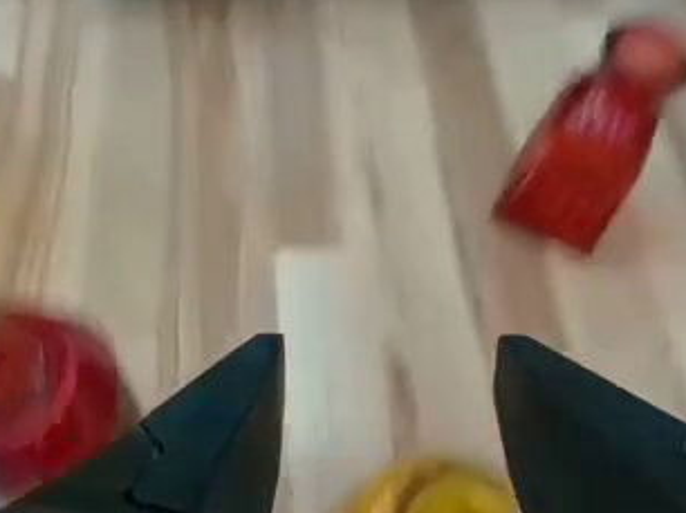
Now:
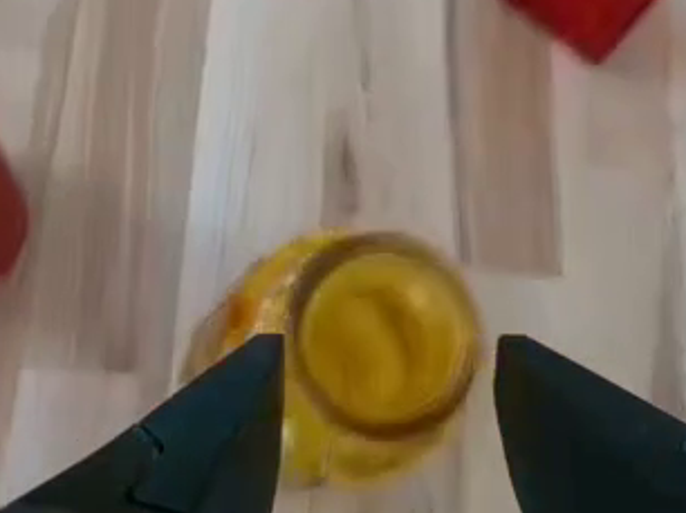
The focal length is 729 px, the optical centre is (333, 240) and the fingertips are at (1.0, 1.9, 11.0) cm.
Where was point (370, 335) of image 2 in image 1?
out of view
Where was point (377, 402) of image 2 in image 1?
out of view
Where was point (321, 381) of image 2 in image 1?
out of view
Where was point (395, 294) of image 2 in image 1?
[466, 503]
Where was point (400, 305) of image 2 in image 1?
[473, 511]
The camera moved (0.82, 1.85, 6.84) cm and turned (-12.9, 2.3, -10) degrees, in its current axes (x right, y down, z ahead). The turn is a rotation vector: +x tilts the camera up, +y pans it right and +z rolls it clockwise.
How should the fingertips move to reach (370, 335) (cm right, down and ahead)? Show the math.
In image 1: out of view, so can't triangulate
Estimated depth ≈ 12.8 cm
Right of the camera = (x − centre x) × depth / focal length = (370 − 333) × 12.8 / 729 = 0.6 cm
Down from the camera = (y − centre y) × depth / focal length = (335 − 240) × 12.8 / 729 = 1.7 cm
Offset = (right, down, depth) − fingertips = (0.6, 1.7, 12.8) − (1.0, 1.9, 11.0) = (-0.4, -0.2, 1.8) cm
Is that point where the fingertips would close? no
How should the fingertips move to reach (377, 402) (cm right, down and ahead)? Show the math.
In image 1: out of view, so can't triangulate
Estimated depth ≈ 12.5 cm
Right of the camera = (x − centre x) × depth / focal length = (377 − 333) × 12.5 / 729 = 0.8 cm
Down from the camera = (y − centre y) × depth / focal length = (402 − 240) × 12.5 / 729 = 2.8 cm
Offset = (right, down, depth) − fingertips = (0.8, 2.8, 12.5) − (1.0, 1.9, 11.0) = (-0.2, 0.9, 1.5) cm
Is that point where the fingertips would close? maybe
